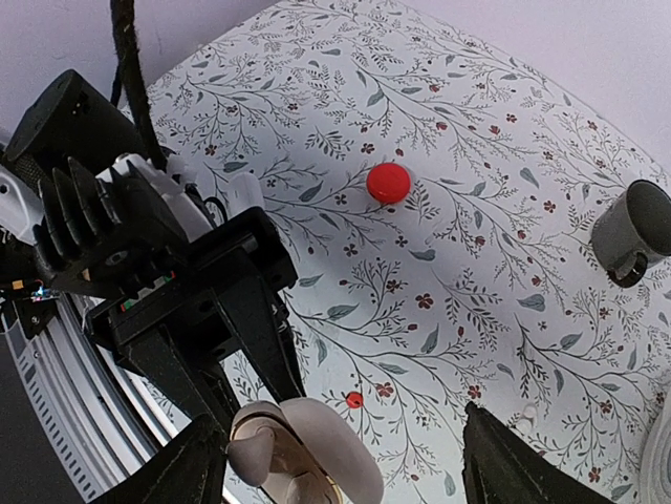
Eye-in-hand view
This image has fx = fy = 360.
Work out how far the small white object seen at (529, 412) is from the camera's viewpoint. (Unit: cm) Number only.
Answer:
29.1
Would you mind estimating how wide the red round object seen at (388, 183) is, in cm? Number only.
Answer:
4.9
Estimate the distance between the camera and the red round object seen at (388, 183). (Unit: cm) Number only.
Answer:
38.3
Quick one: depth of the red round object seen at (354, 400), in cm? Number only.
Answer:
31.4
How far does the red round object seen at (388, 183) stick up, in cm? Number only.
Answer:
2.0
